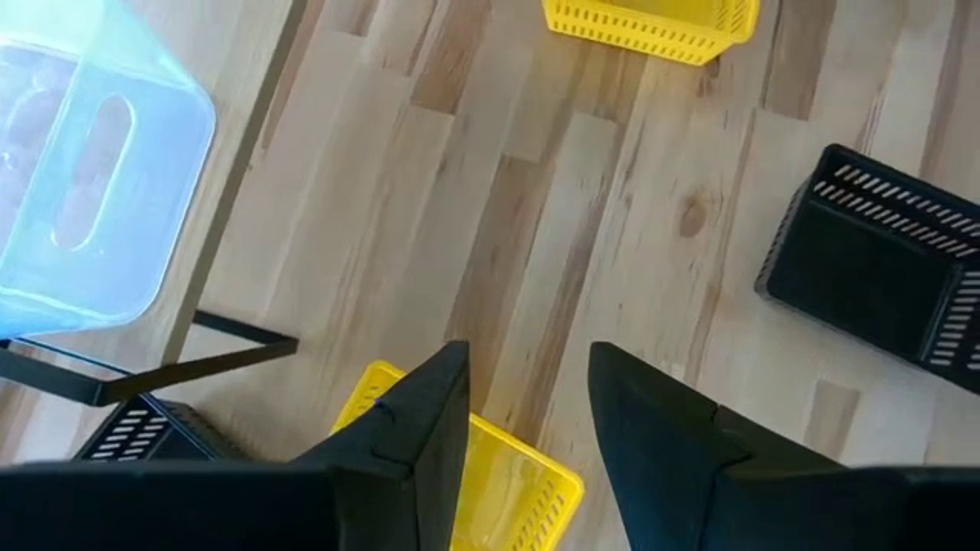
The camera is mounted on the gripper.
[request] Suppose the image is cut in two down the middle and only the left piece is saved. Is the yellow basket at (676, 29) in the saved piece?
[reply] no
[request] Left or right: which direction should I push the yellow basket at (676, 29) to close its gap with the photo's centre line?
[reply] left
